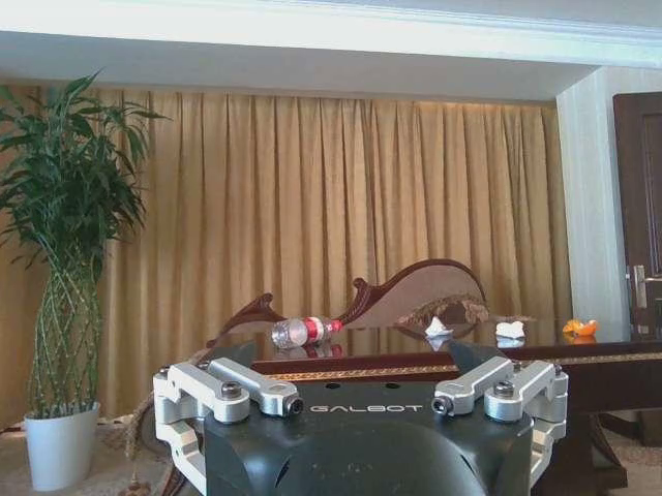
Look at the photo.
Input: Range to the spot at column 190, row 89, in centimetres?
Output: 285.1
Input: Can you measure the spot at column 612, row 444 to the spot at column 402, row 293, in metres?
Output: 1.406
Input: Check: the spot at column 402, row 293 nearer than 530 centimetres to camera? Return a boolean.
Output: true
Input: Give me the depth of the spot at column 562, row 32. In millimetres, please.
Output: 2448
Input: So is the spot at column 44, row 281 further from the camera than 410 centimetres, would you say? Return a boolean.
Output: false
